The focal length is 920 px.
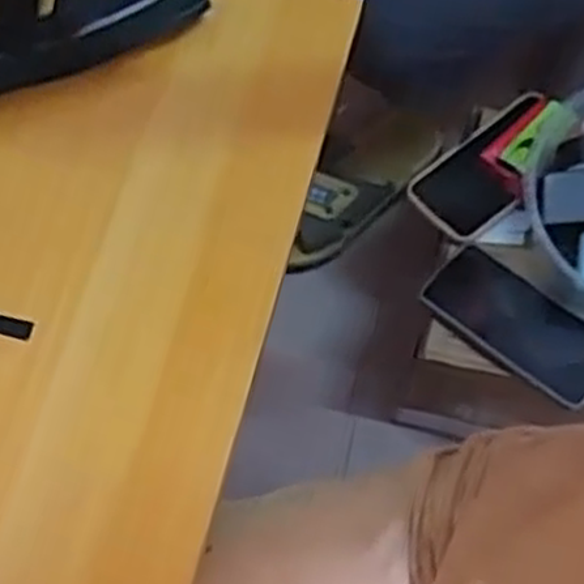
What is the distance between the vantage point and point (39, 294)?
48.4 centimetres

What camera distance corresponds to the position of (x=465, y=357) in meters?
0.817

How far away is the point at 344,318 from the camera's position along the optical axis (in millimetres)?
991

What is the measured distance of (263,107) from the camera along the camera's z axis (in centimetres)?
53.0

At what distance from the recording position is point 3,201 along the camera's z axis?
19.46 inches

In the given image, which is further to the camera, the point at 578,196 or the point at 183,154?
the point at 578,196

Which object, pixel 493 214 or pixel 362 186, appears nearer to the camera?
pixel 493 214

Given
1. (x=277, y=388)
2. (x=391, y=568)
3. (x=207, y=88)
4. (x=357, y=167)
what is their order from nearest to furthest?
1. (x=391, y=568)
2. (x=207, y=88)
3. (x=277, y=388)
4. (x=357, y=167)

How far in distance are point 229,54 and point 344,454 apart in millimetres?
528

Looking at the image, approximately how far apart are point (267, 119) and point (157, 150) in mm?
64

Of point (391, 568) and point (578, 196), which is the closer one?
point (391, 568)

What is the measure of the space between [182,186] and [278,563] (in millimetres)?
208

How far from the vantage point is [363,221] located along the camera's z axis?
1.036 metres

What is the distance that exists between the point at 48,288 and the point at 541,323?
1.602ft

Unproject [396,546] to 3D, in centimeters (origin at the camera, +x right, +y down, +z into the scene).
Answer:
(5.4, 13.2, 47.3)

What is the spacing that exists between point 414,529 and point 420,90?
0.500 meters

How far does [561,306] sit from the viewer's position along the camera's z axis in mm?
840

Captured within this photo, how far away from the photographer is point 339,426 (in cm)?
96.6

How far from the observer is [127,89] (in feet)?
1.691

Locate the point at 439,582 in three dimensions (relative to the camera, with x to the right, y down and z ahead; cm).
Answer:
(6.4, 12.6, 39.9)

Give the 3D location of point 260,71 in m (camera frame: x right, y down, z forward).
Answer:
(-0.019, -0.122, 0.538)

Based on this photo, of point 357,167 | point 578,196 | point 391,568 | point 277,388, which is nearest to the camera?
point 391,568

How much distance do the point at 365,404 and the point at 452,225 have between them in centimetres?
21.9
